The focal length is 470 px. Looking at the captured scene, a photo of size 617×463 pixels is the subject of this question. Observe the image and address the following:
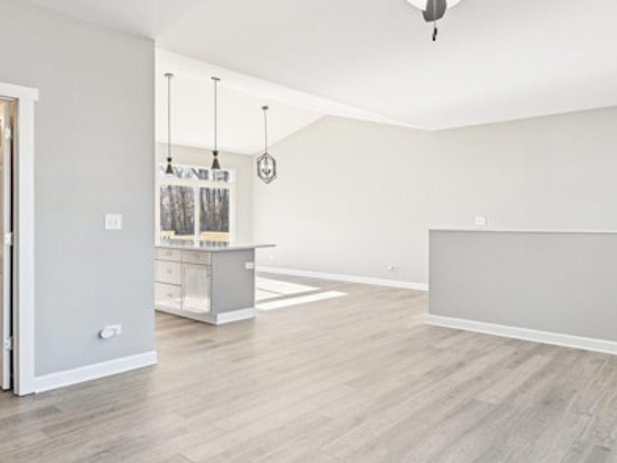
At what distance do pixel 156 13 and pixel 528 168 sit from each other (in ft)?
18.1

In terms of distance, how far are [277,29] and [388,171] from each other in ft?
16.7

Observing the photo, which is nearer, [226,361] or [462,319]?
[226,361]

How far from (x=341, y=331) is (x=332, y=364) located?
1156 mm

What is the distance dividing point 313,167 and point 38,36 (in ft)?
21.9

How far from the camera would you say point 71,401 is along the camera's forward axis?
11.5 feet

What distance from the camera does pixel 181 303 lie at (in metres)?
6.24

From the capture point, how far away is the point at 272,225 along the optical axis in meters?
10.9

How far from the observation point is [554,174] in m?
6.55

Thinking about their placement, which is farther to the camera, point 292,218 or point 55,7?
point 292,218

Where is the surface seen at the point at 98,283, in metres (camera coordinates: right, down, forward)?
(-1.63, 0.41, 4.00)

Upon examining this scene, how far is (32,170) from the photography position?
365cm

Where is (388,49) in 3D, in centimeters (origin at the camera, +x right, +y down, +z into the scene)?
(76, -170, 430)

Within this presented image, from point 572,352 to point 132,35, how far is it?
15.8 ft

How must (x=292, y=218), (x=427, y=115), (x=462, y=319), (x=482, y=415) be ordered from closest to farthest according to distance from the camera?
(x=482, y=415), (x=462, y=319), (x=427, y=115), (x=292, y=218)

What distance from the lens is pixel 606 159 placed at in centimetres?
604

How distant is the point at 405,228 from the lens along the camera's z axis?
8.41 m

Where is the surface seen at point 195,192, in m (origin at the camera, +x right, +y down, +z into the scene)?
(-2.35, -0.85, 10.48)

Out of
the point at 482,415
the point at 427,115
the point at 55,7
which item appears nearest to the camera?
the point at 482,415

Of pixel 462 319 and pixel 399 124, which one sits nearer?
pixel 462 319

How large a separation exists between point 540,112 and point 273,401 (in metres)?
5.57

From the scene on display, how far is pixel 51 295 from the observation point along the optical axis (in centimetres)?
377

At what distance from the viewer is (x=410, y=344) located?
4.62 metres
